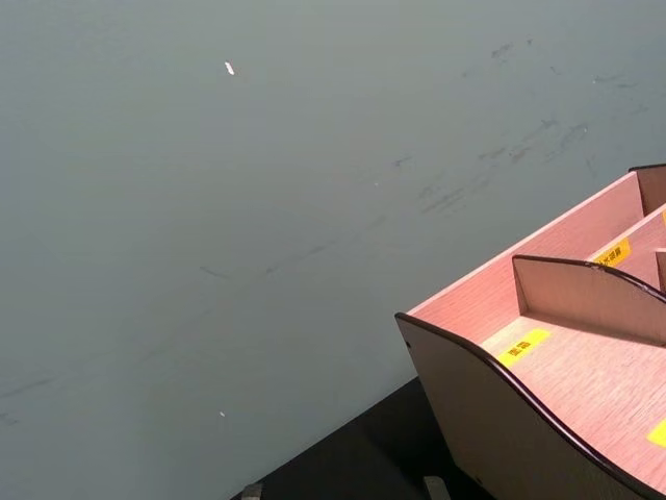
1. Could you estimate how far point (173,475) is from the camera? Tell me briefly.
393 millimeters.
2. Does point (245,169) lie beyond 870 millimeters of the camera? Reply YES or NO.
NO
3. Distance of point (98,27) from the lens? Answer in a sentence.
That's 301 millimeters.
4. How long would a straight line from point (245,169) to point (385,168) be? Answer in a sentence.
That's roughly 132 millimeters.
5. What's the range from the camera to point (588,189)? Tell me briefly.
Maybe 474 millimeters.
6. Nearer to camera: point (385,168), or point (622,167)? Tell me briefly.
Looks like point (385,168).
